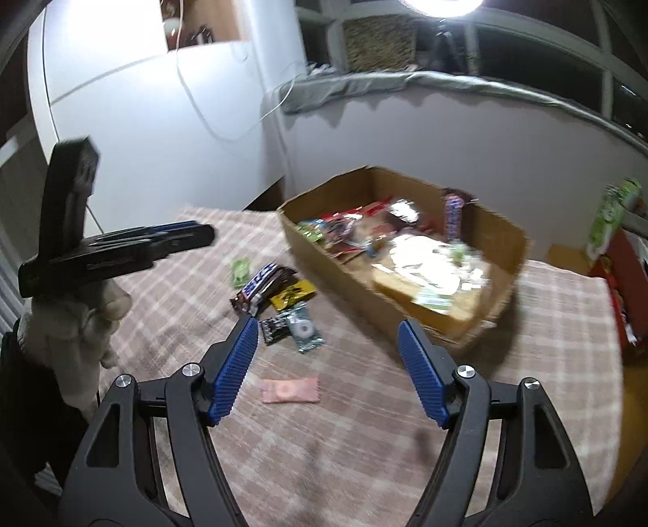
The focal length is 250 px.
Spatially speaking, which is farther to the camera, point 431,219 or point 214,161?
point 214,161

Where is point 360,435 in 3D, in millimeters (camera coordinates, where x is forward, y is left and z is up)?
(155, -27, -137)

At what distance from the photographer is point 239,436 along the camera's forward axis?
0.531 ft

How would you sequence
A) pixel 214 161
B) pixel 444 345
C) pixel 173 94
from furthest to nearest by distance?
pixel 214 161, pixel 173 94, pixel 444 345

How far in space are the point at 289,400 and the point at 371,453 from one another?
0.081m

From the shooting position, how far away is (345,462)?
13.8 centimetres

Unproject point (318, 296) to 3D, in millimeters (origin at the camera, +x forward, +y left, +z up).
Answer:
(270, 6, -44)

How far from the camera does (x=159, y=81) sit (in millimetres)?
365

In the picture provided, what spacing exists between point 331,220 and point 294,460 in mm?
265

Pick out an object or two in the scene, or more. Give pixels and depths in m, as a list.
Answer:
- cardboard box [494, 231]: 0.233 m
- teal packet [304, 330]: 0.230 m
- pink packet [290, 390]: 0.191 m
- black packet [276, 329]: 0.235 m

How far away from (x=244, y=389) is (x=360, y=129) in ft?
2.244

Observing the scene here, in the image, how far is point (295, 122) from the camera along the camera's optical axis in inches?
28.15

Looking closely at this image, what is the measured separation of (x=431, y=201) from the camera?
0.296m

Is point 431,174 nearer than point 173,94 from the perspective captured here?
No

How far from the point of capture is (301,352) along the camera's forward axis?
22.1 cm

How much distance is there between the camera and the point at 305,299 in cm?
26.9

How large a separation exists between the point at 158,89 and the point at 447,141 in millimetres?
723

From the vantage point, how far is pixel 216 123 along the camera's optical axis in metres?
0.557
